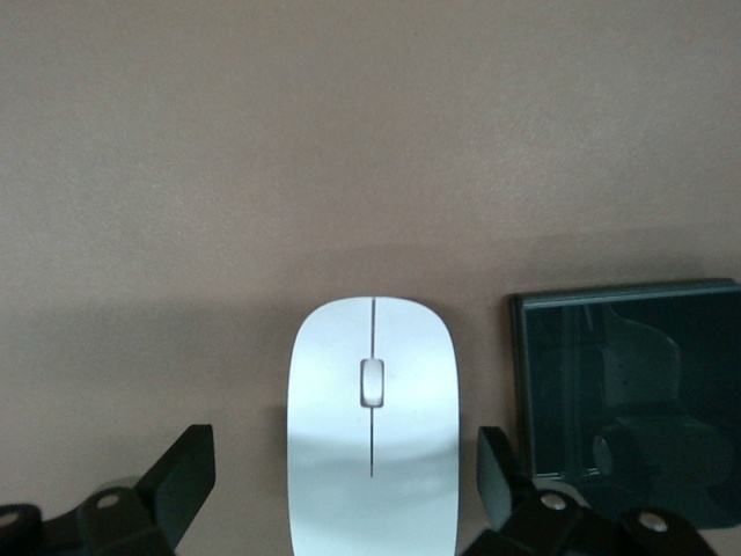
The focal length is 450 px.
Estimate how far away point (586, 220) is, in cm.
15.8
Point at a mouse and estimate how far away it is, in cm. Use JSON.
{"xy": [374, 422], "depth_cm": 14.2}
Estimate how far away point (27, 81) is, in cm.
16.6
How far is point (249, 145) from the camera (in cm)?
16.3
